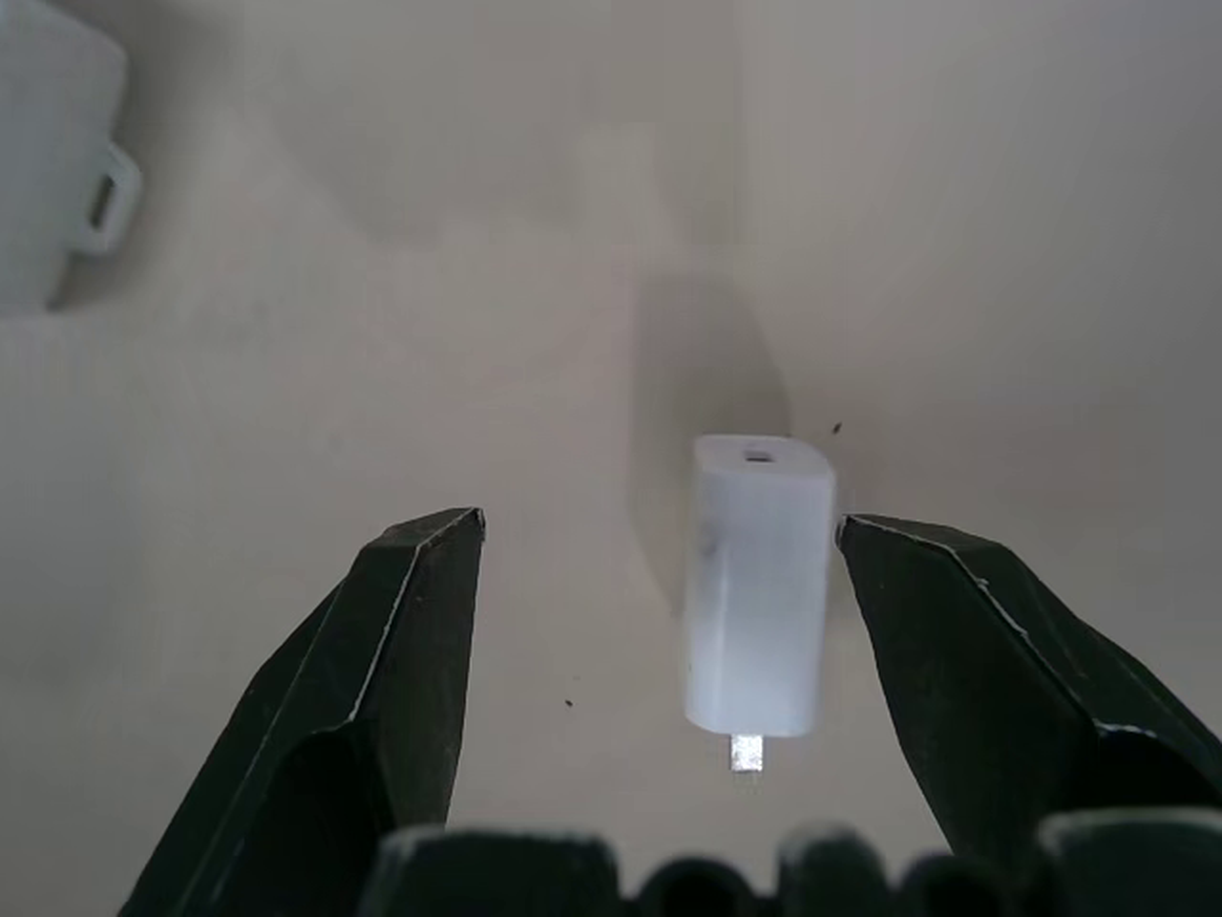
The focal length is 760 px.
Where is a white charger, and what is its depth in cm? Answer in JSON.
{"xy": [766, 488], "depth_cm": 11.3}
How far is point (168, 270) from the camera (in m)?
0.150
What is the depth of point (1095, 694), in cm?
6.2
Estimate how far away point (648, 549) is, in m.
0.153
